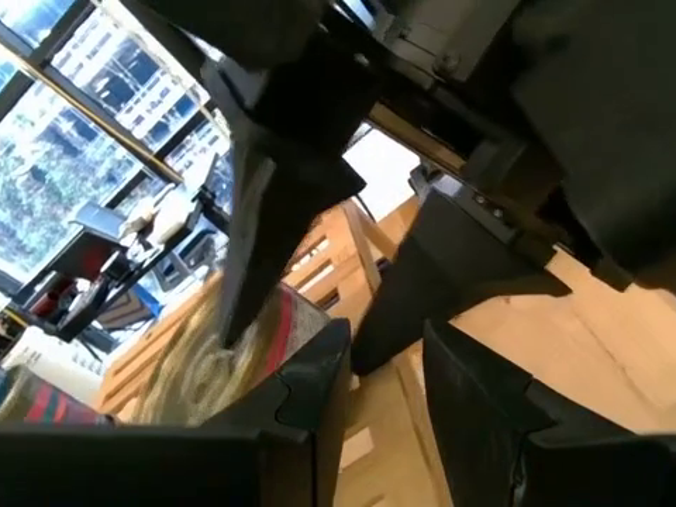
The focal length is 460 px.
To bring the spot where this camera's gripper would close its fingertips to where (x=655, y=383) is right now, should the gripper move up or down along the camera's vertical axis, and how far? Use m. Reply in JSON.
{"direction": "down", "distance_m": 0.054}

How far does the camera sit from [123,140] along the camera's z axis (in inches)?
114.90

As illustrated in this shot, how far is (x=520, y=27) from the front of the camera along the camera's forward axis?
9.7 centimetres

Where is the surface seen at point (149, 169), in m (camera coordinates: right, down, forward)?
(-1.249, -0.557, 3.050)

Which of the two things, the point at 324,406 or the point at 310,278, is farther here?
the point at 310,278

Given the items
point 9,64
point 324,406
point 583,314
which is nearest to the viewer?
point 324,406

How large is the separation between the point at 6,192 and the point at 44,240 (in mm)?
377

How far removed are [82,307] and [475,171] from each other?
80.99 inches

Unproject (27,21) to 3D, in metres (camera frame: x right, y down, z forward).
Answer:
(-1.728, -1.289, 2.555)

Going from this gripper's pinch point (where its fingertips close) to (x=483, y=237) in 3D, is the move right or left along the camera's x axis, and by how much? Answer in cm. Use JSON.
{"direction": "right", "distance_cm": 3.4}

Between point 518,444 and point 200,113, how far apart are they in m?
3.148

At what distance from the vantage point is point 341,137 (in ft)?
0.370

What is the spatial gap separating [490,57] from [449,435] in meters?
0.082

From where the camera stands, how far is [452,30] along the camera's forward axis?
0.341 feet

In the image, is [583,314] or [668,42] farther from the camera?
[583,314]

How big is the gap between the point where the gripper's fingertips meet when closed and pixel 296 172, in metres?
0.046

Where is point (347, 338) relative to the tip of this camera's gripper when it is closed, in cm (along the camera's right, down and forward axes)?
(-1.0, -0.3, -1.9)

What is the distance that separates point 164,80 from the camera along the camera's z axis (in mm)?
2826

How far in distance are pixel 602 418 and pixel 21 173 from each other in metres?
3.595

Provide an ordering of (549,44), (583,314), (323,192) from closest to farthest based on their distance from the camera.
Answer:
(549,44) → (323,192) → (583,314)

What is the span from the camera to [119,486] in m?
0.035

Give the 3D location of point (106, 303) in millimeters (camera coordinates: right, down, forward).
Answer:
(-932, 202, 1842)

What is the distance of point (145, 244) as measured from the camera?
1956mm

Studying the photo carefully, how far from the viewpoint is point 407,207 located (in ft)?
1.749

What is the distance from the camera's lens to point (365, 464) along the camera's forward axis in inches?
5.55

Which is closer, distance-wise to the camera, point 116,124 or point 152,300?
point 116,124

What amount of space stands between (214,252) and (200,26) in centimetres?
288.0
